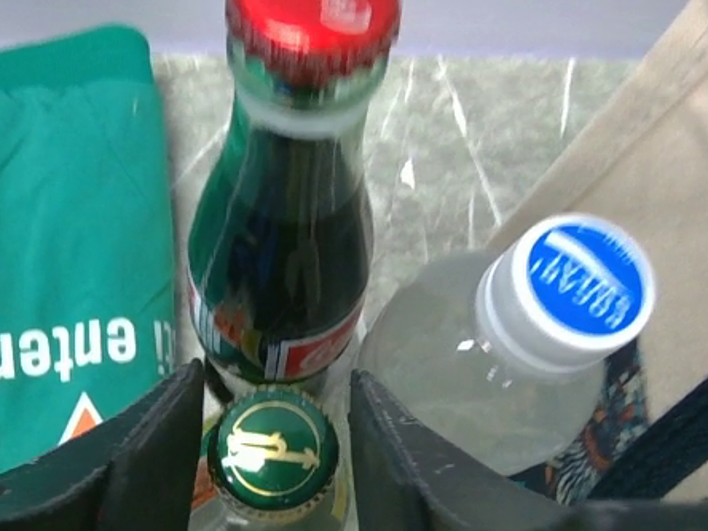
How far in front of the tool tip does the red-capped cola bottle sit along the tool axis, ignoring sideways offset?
2.1 cm in the pointing direction.
